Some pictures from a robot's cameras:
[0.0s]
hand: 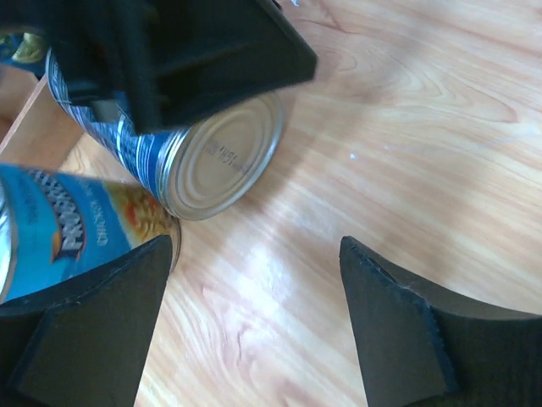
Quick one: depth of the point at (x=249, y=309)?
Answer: roughly 21.1 centimeters
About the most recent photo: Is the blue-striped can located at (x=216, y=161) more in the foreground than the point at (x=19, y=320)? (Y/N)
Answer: N
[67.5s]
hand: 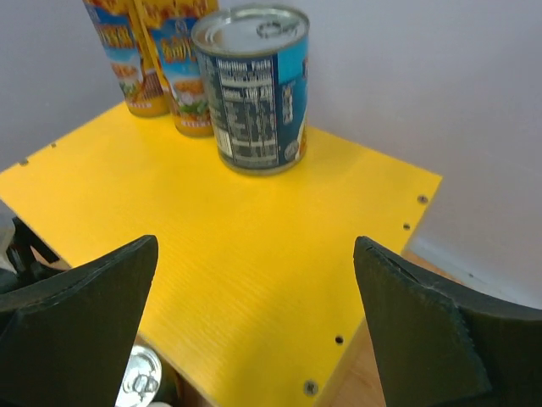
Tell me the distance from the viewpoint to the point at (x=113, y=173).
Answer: roughly 30.7 centimeters
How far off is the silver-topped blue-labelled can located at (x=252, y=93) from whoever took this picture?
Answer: roughly 23.0 centimeters
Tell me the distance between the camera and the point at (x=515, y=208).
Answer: roughly 47.2 centimeters
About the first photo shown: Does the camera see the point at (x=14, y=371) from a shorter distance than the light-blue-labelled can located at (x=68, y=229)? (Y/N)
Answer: Y
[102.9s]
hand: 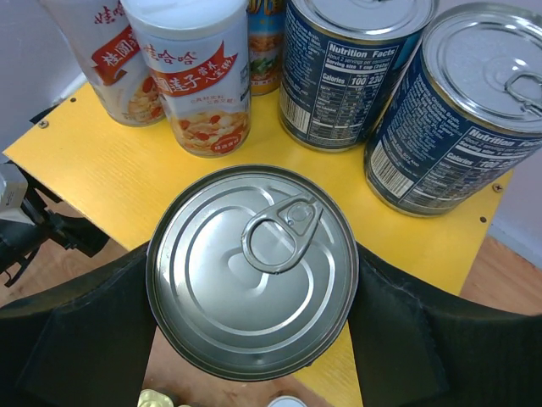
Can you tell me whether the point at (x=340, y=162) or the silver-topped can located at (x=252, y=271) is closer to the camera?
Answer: the silver-topped can located at (x=252, y=271)
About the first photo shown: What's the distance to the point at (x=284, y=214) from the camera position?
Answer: roughly 20.6 centimeters
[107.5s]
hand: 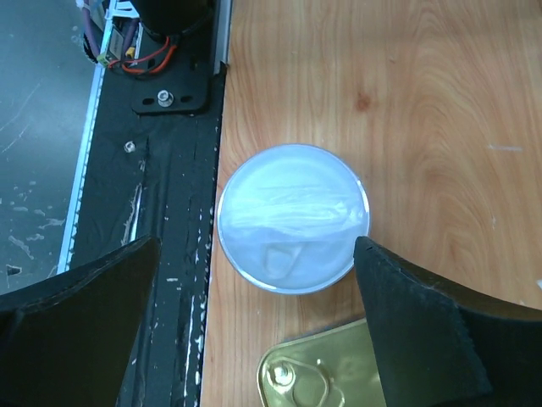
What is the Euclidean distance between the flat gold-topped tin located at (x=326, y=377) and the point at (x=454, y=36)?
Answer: roughly 26.7 centimeters
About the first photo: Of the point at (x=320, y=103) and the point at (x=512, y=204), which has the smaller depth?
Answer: the point at (x=512, y=204)
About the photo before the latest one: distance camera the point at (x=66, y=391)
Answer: roughly 7.4 centimeters
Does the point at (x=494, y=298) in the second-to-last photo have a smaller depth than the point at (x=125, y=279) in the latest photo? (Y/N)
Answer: N
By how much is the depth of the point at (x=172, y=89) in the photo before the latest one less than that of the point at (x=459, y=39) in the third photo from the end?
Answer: 20.7 centimeters
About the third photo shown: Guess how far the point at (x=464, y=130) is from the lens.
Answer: roughly 15.7 centimeters
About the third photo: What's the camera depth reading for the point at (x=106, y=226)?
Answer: roughly 23.8 centimeters
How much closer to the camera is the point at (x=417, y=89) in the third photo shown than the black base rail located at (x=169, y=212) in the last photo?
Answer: 9.4 centimeters
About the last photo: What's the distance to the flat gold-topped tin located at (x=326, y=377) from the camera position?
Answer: roughly 17.3 centimeters
